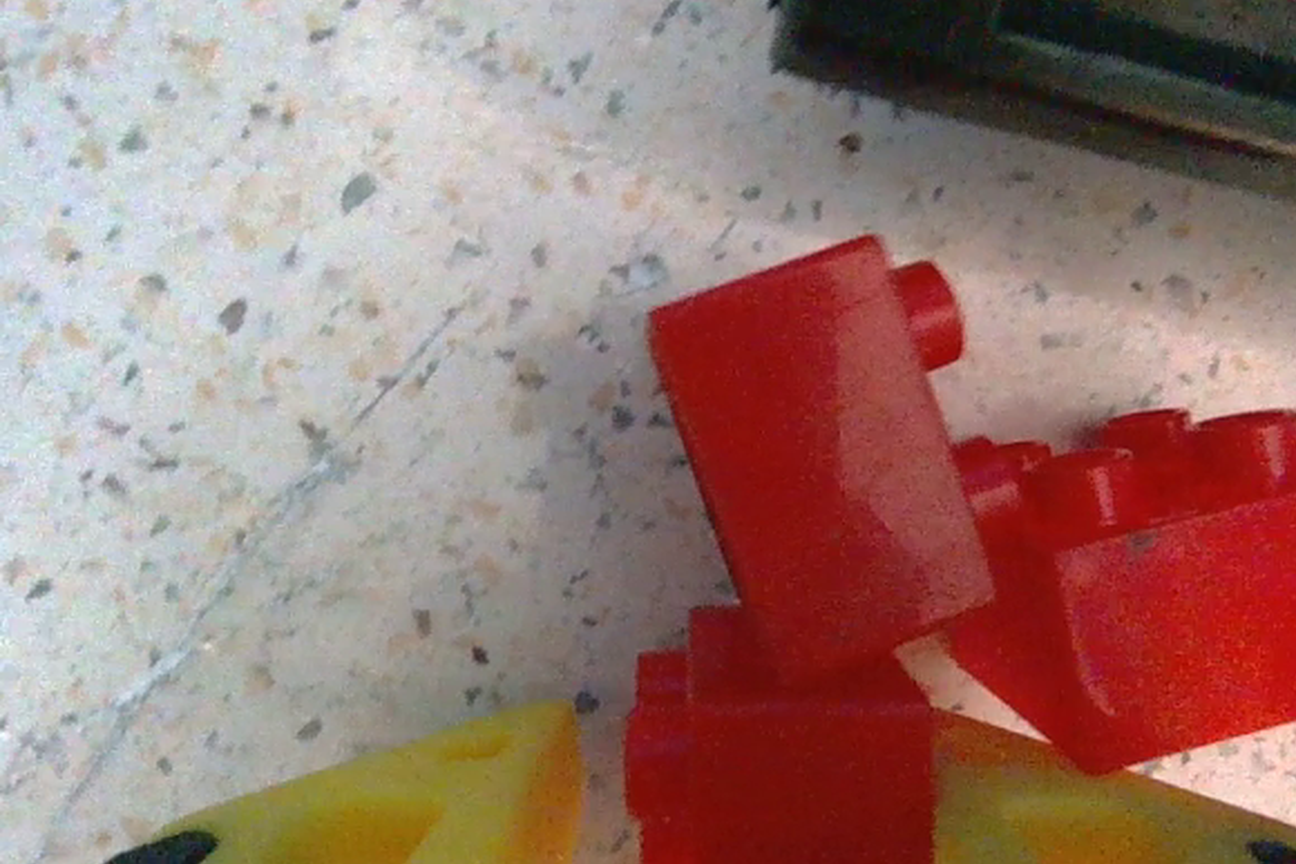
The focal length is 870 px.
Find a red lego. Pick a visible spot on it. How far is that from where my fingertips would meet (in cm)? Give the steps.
Where the fingertips would meet: pixel (726, 748), depth ≈ 9.3 cm
Red lego: pixel (796, 365), depth ≈ 6.6 cm
Forward = object depth - fingertip depth = 6.6 - 9.3 = -2.7 cm
Right of the fingertips ≈ 0.5 cm
Down from the fingertips ≈ -3.9 cm
Straight-line distance = √(forward² + right² + down²) = √((-2.7)² + 0.5² + (-3.9)²) = 4.8 cm
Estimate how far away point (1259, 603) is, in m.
0.070
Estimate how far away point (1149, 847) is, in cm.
6.6
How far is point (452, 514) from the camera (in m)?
0.096
